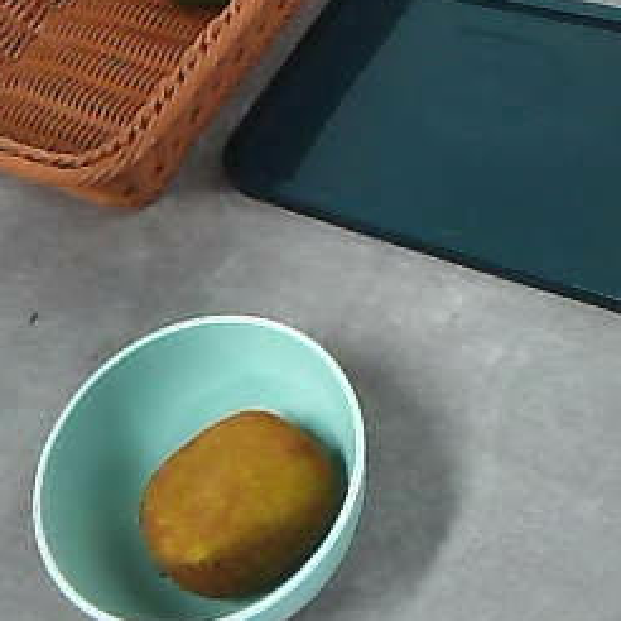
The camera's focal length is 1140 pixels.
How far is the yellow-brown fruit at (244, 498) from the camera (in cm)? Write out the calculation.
Actual size: about 6.9 cm
Edges: (167, 576), (308, 435)
Apparent size = sqrt((308 - 167)^2 + (576 - 435)^2) = 199 px
Distance = focal length * actual size / apparent size = 1140 * 6.9 / 199 = 39.5 cm
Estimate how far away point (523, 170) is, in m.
0.512
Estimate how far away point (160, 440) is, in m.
0.448
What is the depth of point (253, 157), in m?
0.557
